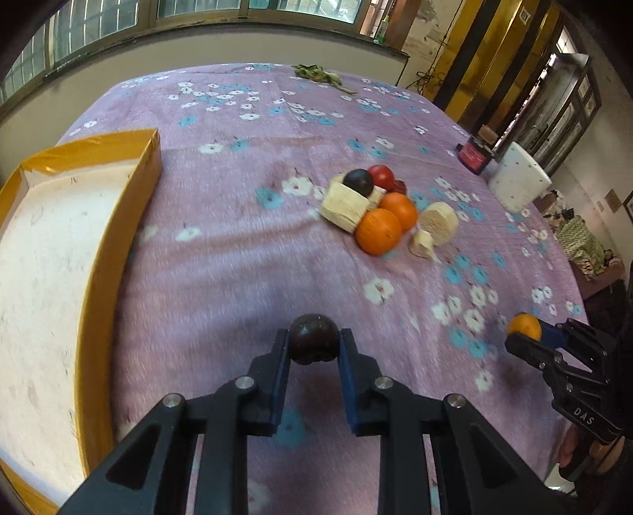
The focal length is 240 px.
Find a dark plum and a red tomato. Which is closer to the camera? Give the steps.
Dark plum: pixel (313, 341), depth ≈ 10.9 cm
Red tomato: pixel (382, 176), depth ≈ 20.4 cm
Depths: 10.9 < 20.4
Closer to the camera: dark plum
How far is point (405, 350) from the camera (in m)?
0.15
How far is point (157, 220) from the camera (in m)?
0.16
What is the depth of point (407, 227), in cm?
18.7
